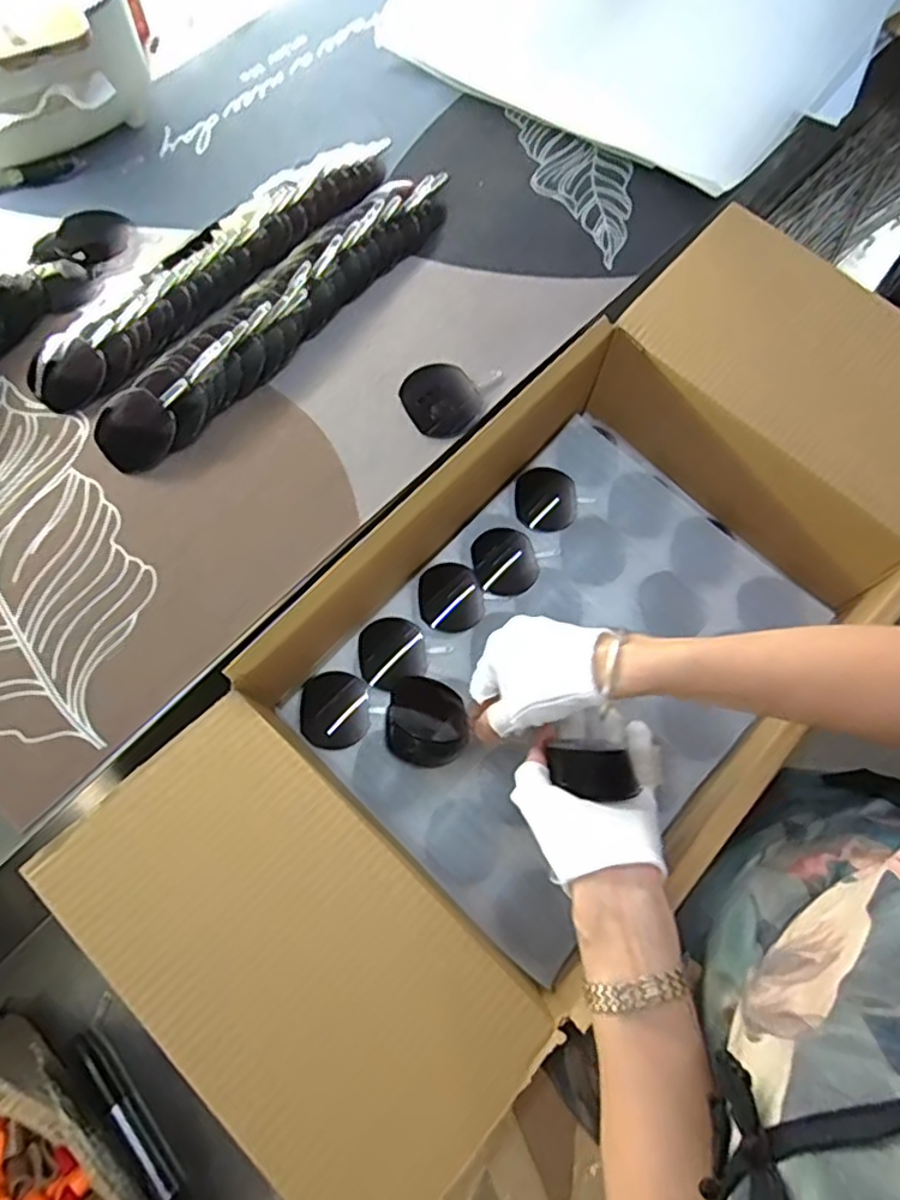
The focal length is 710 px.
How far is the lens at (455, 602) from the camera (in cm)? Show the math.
Edge pixels: (450, 562), (450, 634)
True size ~ 6.4 cm
Size in the image = 634 - 562 = 72 px
Distance from the camera = focal length * true size / size in the image = 710 * 6.4 / 72 = 63.1 cm
